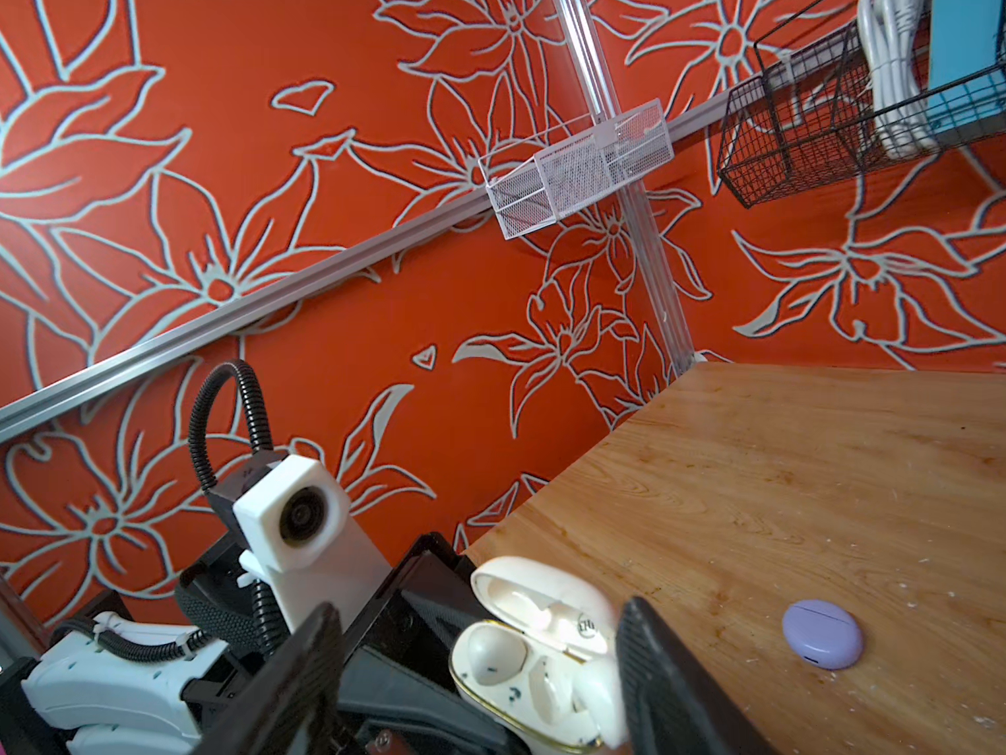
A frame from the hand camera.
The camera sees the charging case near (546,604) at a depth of 140 millimetres.
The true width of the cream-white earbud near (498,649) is 18 millimetres.
